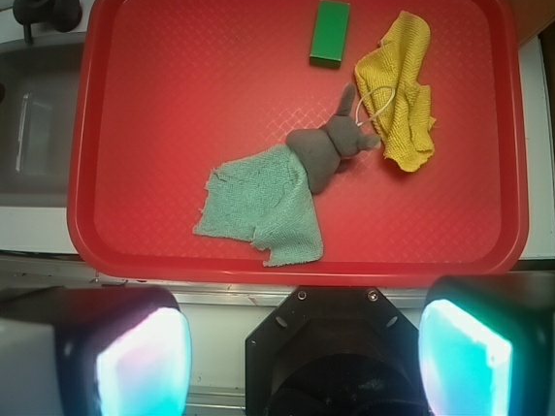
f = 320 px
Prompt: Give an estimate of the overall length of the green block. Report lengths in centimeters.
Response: 6 cm

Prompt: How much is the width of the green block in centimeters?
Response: 3 cm

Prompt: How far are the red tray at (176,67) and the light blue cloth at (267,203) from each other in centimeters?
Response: 16 cm

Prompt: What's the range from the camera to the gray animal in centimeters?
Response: 26 cm

